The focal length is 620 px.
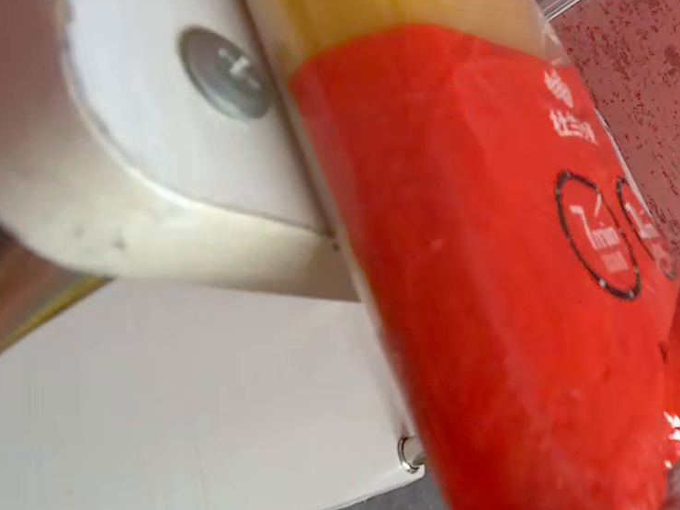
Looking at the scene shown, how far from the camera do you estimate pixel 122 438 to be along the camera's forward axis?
40.4 centimetres

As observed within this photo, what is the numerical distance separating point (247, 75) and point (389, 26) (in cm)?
1.9

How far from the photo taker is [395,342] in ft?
0.264

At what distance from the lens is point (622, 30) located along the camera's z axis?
2.124ft

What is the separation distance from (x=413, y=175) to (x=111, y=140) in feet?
0.103

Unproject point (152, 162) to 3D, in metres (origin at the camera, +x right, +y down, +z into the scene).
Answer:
(-0.017, -0.009, 0.070)

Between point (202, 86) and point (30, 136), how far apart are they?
1.7 cm

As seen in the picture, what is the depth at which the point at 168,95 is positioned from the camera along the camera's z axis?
0.247 ft

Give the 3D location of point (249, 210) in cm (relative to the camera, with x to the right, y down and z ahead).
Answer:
(-0.9, -0.5, 7.7)

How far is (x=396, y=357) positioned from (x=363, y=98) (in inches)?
1.22

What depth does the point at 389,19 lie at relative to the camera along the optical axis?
8.3 cm

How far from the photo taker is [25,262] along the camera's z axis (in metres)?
0.093

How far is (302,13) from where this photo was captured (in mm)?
87

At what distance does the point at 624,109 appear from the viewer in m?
0.650

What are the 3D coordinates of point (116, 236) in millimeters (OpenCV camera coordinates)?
(-21, -2, 74)

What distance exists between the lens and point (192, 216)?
7.3 cm
